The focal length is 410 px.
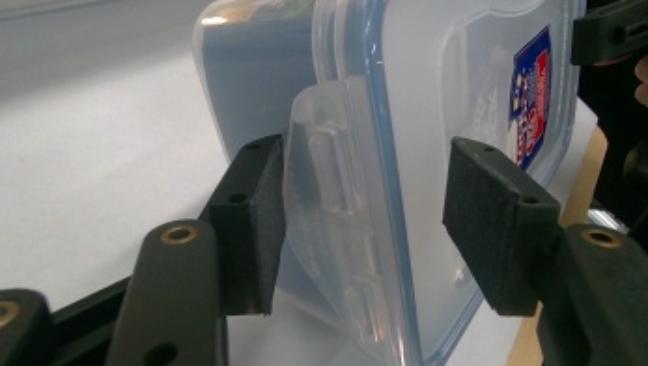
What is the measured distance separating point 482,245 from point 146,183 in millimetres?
132

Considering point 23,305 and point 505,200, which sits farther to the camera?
point 505,200

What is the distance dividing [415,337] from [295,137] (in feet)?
0.260

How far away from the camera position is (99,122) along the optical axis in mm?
173

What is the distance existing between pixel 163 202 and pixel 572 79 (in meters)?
0.234

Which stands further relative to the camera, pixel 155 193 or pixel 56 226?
pixel 155 193

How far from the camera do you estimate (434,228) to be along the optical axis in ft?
0.505

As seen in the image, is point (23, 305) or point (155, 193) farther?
point (155, 193)

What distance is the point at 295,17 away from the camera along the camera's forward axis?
10.7 cm

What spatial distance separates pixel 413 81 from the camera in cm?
11.8

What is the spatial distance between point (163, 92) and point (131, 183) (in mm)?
53

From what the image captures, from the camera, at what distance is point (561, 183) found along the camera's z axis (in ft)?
1.060

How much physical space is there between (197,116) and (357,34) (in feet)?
0.411

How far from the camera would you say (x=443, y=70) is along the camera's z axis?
13.7 centimetres

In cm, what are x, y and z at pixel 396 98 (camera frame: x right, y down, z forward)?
(2.0, -2.3, 10.9)

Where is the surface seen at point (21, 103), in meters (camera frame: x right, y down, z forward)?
(-0.119, -0.031, 0.163)

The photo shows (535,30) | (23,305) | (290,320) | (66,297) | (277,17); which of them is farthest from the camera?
(535,30)

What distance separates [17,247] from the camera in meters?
0.136

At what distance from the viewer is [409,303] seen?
0.127m

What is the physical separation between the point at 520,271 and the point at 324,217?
0.202ft

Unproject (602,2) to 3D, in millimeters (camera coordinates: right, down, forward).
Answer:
(161, -104, 225)

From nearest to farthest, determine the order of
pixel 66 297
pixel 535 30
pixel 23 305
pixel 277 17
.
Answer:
pixel 23 305, pixel 277 17, pixel 66 297, pixel 535 30

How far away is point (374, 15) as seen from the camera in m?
0.091
